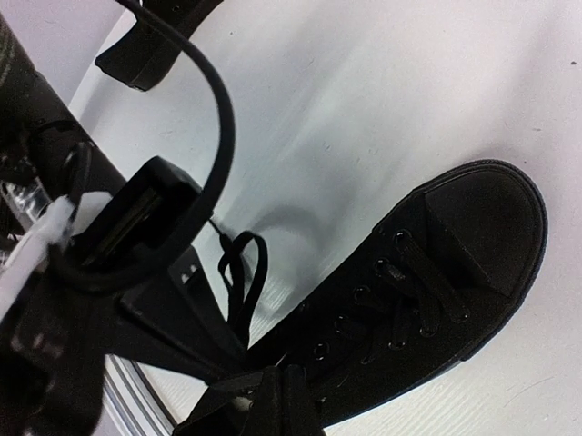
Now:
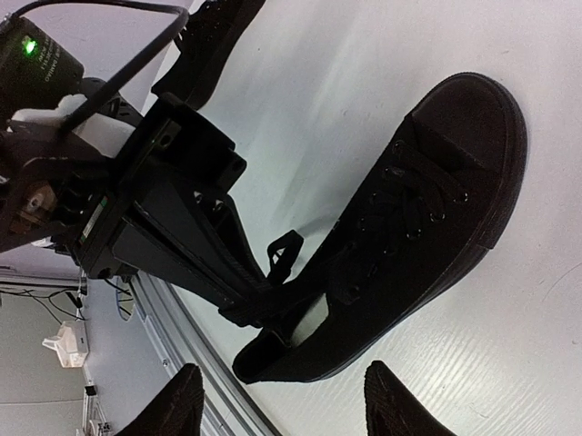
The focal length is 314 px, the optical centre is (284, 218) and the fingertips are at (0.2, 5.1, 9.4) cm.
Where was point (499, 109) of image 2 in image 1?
[531, 227]
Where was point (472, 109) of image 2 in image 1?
[500, 217]
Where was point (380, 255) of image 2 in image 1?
[355, 365]
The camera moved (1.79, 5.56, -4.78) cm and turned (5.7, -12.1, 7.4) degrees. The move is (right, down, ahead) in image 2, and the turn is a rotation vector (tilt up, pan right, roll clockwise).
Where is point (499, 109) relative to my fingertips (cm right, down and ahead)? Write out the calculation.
Match in image 1: (531, 227)
Lens distortion: too large to triangulate
Estimated depth ≈ 13.3 cm
Right of the camera ≈ 11.5 cm
Down from the camera ≈ -5.8 cm
Offset = (right, down, depth) - fingertips = (11.5, -5.8, 13.3) - (0.2, 5.1, 9.4) = (11.3, -10.9, 3.9) cm
If I closed now, would that point be between the fingertips? no
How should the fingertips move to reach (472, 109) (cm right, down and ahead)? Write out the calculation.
Match in image 1: (500, 217)
Lens distortion: significant, but it mostly cancels in the depth
With the camera's turn undone = (500, 217) rotated by (-5.7, 12.1, -7.4) degrees = (616, 213)
Parallax in x = 616 - 472 = 144 px
Pixels from centre = 616 - 284 = 332 px
Depth = (focal length · move right - pixels from centre · move ahead) / parallax = (314 · 1.79 - 332 · (-4.78)) / 144 = (562.06 - (-1586.96)) / 144 = 2149.02 / 144 = 14.9 cm
Right of the camera ≈ 10.7 cm
Down from the camera ≈ -6.2 cm
Offset = (right, down, depth) - fingertips = (10.7, -6.2, 14.9) - (0.2, 5.1, 9.4) = (10.5, -11.3, 5.5) cm
If I closed now, would that point be between the fingertips? no
